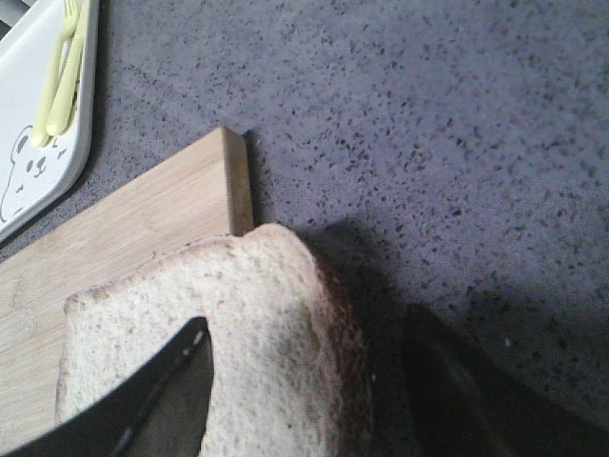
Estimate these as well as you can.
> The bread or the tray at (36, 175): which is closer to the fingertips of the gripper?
The bread
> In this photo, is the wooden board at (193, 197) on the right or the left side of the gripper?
Left
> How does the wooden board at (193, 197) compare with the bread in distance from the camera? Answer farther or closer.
Farther
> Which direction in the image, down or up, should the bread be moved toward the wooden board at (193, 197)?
Up
